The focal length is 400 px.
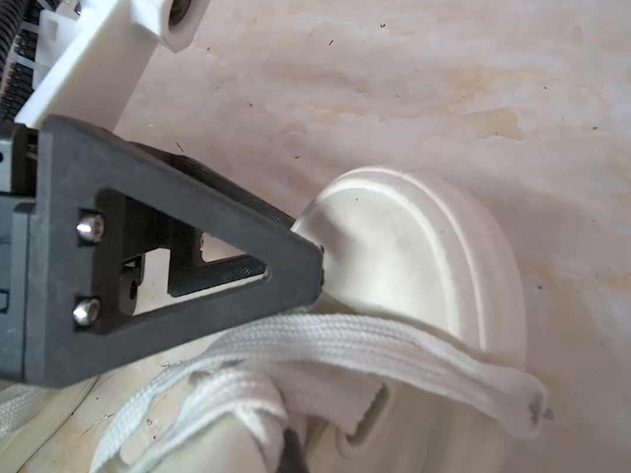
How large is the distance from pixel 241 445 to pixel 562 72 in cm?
35.0

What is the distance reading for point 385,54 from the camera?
36.4 centimetres

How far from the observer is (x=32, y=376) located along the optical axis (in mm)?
94

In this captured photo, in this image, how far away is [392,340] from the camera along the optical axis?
0.372 feet

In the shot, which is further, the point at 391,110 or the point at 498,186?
the point at 391,110

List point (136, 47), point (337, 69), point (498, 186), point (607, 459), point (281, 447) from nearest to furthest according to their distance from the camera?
1. point (281, 447)
2. point (136, 47)
3. point (607, 459)
4. point (498, 186)
5. point (337, 69)

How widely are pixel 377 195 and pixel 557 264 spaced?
17.4cm

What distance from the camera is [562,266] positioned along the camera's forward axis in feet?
0.840

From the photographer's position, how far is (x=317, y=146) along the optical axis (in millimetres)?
326

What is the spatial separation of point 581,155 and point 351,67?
0.185 meters

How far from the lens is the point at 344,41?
1.247 ft

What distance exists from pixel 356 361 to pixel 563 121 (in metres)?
0.274

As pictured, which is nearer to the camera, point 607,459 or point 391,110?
point 607,459

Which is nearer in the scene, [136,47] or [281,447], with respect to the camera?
[281,447]

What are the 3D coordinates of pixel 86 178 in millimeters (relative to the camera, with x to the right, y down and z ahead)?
(-57, -14, 92)

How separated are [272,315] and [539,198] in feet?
0.757

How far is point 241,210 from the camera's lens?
10.7cm

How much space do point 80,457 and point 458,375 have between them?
24.4 cm

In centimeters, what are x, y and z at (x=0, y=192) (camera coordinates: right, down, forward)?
(-8.5, -1.1, 9.6)

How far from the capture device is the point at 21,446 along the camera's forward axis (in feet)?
0.731

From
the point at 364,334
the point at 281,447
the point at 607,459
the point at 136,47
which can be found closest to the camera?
the point at 281,447

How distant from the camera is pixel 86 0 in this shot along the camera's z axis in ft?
0.417

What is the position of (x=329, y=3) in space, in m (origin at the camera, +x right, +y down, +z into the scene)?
(0.012, -0.221, 0.411)
